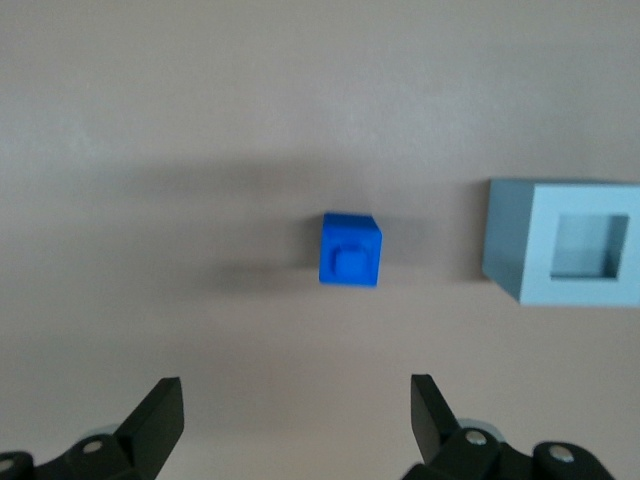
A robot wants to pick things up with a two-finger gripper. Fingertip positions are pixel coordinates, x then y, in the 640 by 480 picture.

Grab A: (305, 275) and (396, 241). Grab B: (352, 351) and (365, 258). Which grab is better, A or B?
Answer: A

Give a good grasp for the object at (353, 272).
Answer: [[308, 246], [389, 252]]

